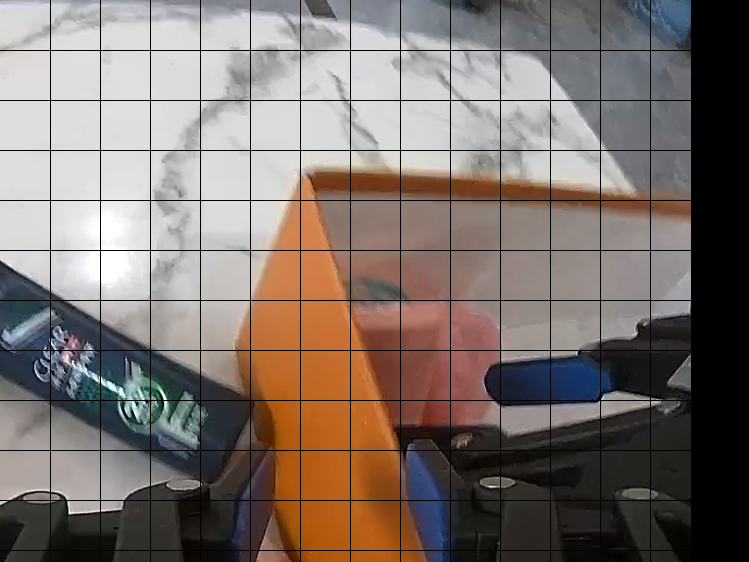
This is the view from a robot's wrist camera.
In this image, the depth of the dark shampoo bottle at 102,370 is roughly 24.5 centimeters.
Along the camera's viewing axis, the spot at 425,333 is 24.7 centimeters out.
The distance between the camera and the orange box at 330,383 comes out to 21.0 centimeters.
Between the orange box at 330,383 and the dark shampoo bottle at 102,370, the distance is 9.8 centimeters.
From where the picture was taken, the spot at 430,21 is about 154.2 centimeters away.
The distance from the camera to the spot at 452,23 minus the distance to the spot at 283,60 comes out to 110.2 centimeters.
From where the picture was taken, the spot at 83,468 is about 24.9 centimeters away.
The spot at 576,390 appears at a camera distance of 22.9 centimeters.
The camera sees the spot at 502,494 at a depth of 10.2 centimeters.
